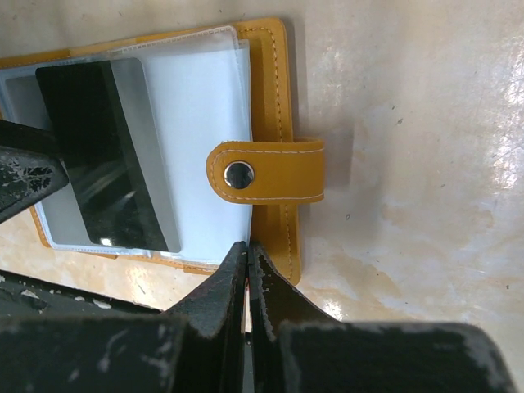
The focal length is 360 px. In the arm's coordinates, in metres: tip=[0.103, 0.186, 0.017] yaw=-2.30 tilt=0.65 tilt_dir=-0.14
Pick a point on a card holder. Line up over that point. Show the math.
Card holder: pixel (282, 159)
Going straight down, the gripper lands at: (256, 239)
Error right in the picture ≈ 0.019 m
Error up in the picture ≈ 0.042 m
Picture right, in the arm's axes = (cos(yaw), sin(yaw)) = (cos(-2.30), sin(-2.30)) = (-0.666, -0.746)
Picture up, in the arm's axes = (-sin(yaw), cos(yaw)) = (0.746, -0.666)
Move = error right × picture right + error up × picture up = 0.019 × (-0.666, -0.746) + 0.042 × (0.746, -0.666) = (0.019, -0.042) m
Goal = tip + move = (0.103, 0.186) + (0.019, -0.042) = (0.122, 0.144) m
Distance to move = √(0.019² + (-0.042)²) = 0.046 m
Lined up already (within 0.02 m)? 0.046 ≥ 0.02, so no
